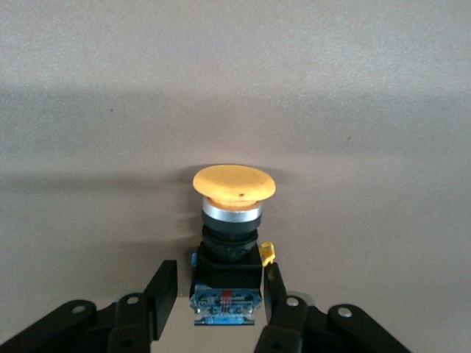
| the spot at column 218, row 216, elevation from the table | 31 mm |
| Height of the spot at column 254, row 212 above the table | 29 mm |
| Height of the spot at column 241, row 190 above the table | 34 mm |
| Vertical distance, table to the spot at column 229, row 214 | 32 mm |
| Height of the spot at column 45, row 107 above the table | 0 mm |
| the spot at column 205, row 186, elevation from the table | 28 mm |
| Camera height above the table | 146 mm |
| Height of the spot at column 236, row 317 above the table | 31 mm |
